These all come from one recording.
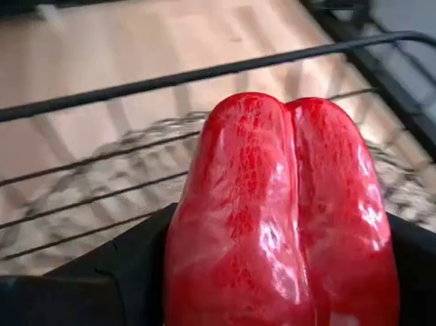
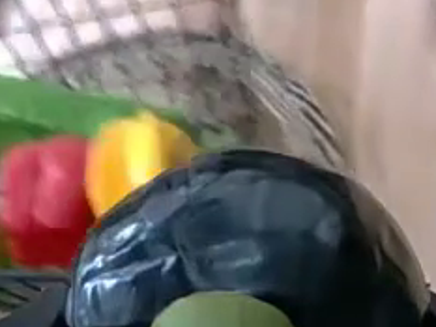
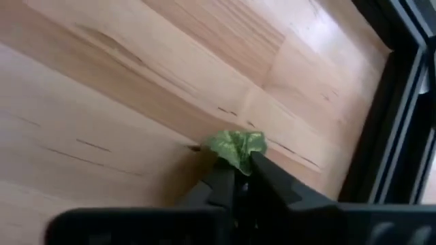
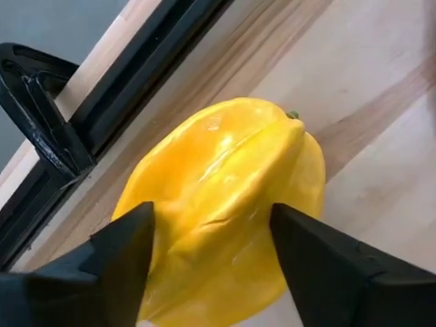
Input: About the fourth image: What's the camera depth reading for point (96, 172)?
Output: around 0.164 meters
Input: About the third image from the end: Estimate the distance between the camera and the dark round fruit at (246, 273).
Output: around 0.078 meters
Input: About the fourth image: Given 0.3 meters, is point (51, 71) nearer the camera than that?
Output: yes
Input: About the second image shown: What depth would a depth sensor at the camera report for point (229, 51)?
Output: around 0.505 meters
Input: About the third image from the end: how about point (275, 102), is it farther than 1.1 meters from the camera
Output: no
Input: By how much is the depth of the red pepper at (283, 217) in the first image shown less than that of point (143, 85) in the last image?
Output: 0.069 meters
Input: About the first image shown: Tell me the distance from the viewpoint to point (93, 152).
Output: around 0.256 meters
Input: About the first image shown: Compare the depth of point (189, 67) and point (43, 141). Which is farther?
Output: point (189, 67)
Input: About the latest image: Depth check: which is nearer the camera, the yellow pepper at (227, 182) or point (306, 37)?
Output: the yellow pepper at (227, 182)
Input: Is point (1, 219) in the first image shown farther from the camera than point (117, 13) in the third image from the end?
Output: no
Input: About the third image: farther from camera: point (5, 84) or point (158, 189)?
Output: point (158, 189)
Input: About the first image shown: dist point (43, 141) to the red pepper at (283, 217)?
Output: around 0.257 meters
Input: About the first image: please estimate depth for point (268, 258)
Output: around 0.065 meters
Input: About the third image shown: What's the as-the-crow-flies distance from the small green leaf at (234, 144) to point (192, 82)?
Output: around 0.034 meters
